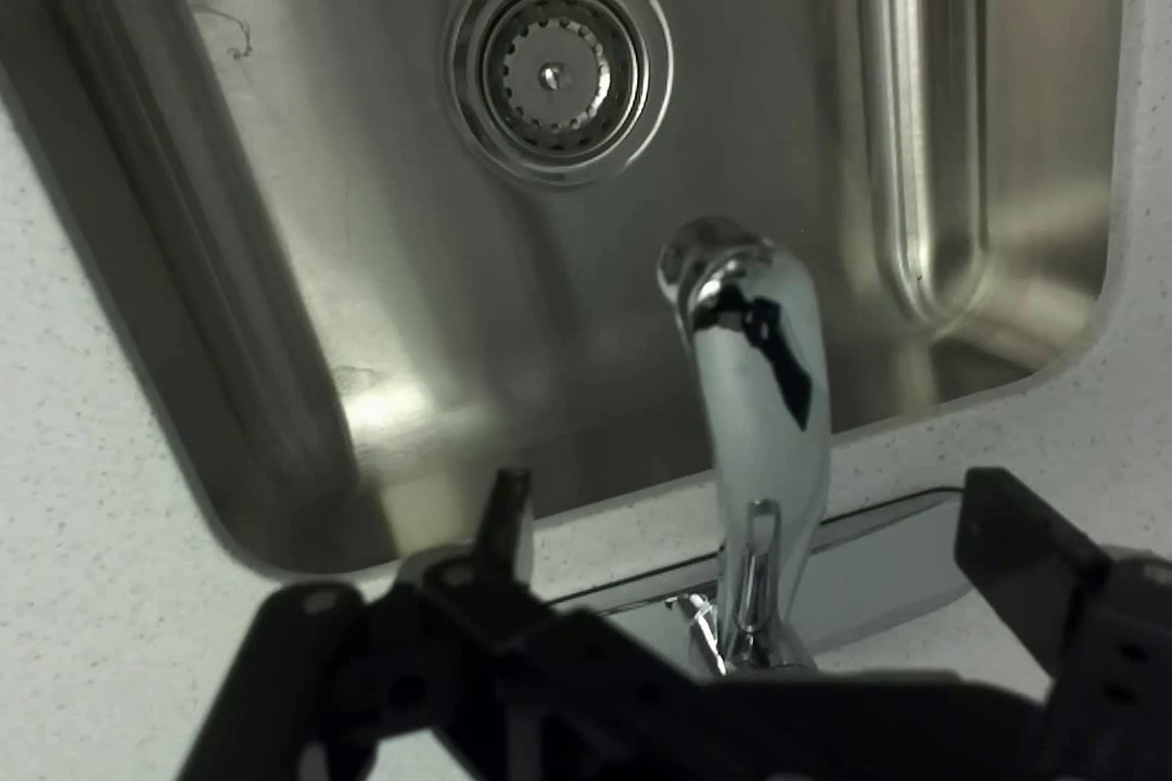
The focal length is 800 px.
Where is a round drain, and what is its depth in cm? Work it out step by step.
Location: (557, 61)
Edges: (454, 92), (667, 92)
Span in pixels = 667 - 454 = 213 px
Real span ≈ 11.8 cm
Depth = focal length × real span / span in pixels = 800 × 11.8 / 213 = 44.3 cm
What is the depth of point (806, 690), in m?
0.10
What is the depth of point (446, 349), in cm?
45.7
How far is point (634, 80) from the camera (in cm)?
44.3
